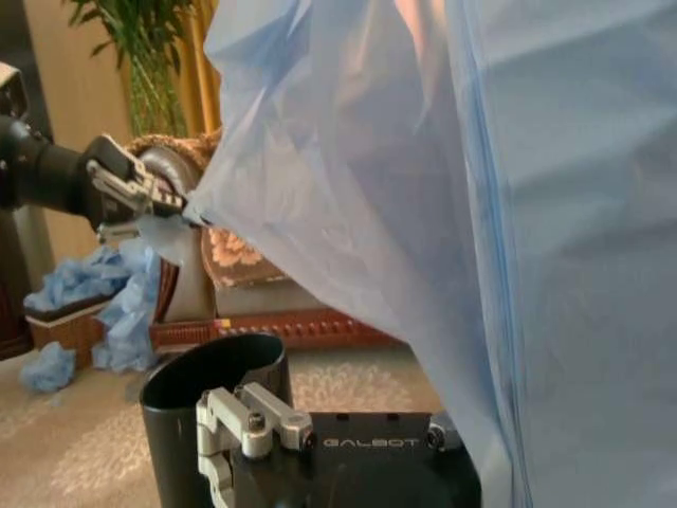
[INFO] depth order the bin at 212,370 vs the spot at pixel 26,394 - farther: spot at pixel 26,394
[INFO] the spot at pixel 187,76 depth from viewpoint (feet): 8
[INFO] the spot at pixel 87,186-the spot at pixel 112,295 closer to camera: spot at pixel 87,186
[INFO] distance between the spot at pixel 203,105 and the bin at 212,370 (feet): 8
